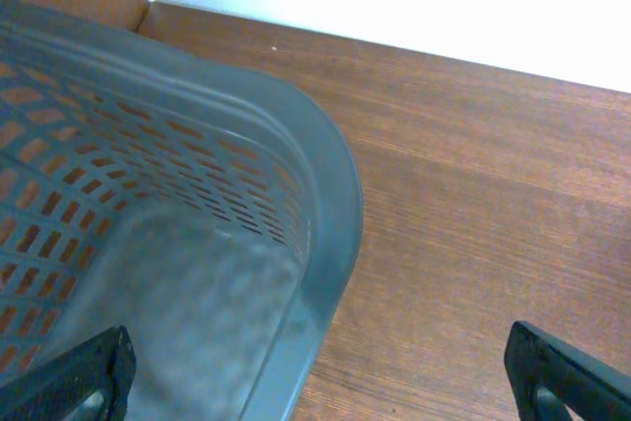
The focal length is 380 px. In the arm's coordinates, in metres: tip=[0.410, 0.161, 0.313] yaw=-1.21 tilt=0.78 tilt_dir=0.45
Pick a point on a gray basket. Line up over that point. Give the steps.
Gray basket: at (155, 202)
Spot straight below the gripper: (347, 339)
Offset right in the image: about -0.212 m
Offset up in the image: about 0.141 m
Image right, in the arm's axes = (cos(yaw), sin(yaw)) = (cos(-1.21), sin(-1.21)) = (0.353, -0.936)
Image up, in the arm's axes = (-sin(yaw), cos(yaw)) = (0.936, 0.353)
Move = offset right * image right + offset up * image up = -0.212 * (0.353, -0.936) + 0.141 * (0.936, 0.353) = (0.057, 0.248) m
New position = tip + move = (0.410, 0.161) + (0.057, 0.248) = (0.467, 0.409) m
Length of the move = sqrt(0.057^2 + 0.248^2) = 0.254 m
Lined up before the move (within 0.02 m)? 0.254 >= 0.02, so no
